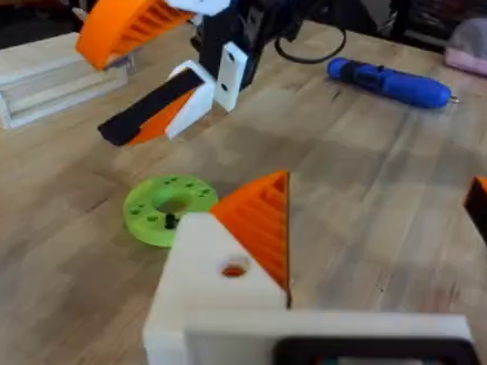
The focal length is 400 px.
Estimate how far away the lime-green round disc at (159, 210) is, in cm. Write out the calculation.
Physical size: about 8.5 cm
Endpoints: (133, 235), (194, 177)
Apparent size = sqrt((194 - 133)^2 + (235 - 177)^2) = 84 px
Distance from the camera = focal length * physical size / apparent size = 400 * 8.5 / 84 = 40.5 cm
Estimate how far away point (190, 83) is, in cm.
31.6
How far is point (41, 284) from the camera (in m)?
0.324
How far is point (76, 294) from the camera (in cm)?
32.1
